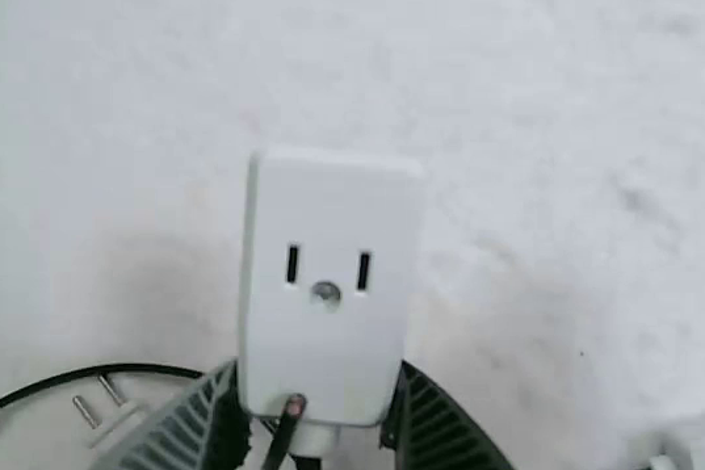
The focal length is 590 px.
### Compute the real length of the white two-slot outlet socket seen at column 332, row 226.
Roughly 49 millimetres.

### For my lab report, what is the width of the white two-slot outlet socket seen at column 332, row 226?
Roughly 30 millimetres.

